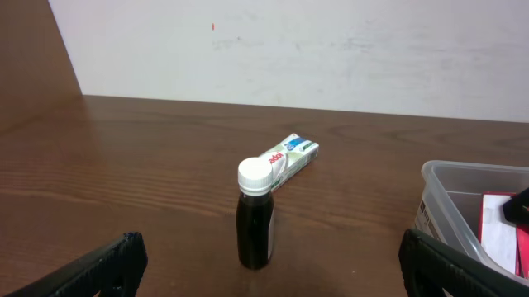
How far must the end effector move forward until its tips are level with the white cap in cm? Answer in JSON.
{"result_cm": 12.4}

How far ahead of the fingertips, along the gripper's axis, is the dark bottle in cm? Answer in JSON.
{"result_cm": 11.9}

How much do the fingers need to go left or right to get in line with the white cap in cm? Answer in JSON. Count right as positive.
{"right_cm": -0.7}

